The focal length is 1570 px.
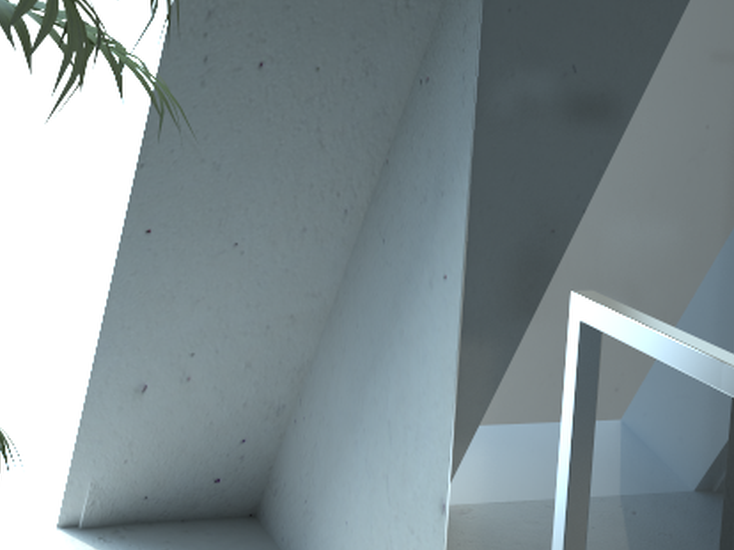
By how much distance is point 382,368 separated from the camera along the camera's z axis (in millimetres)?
2774

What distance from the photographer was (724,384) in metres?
1.55

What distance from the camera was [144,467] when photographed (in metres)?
3.28

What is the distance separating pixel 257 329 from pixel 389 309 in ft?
1.24

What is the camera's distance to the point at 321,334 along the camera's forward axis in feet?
10.1

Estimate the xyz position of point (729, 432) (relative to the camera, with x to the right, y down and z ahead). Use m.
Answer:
(0.40, 0.17, 1.77)

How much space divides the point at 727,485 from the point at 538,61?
2.24 feet

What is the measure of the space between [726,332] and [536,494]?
1.75ft

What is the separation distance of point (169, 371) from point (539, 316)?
1.07m

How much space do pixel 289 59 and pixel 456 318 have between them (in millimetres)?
490

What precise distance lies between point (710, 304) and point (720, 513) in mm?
230

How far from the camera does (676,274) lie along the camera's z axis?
1.87 m

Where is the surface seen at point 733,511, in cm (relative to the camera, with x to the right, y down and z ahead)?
(40, 26, 177)

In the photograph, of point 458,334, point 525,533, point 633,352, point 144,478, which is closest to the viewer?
point 633,352

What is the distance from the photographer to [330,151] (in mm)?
2696

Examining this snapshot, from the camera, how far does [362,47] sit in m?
2.53

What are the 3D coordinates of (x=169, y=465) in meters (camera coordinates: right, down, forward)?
(-0.41, 0.39, 3.30)

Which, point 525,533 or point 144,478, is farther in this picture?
point 144,478

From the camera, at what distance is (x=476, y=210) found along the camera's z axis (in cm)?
239

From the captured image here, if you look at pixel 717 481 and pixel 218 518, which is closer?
pixel 717 481

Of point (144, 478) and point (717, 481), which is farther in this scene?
point (144, 478)

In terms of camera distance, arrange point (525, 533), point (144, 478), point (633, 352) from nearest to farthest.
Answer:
point (633, 352) → point (525, 533) → point (144, 478)

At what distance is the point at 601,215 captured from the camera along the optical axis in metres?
2.03
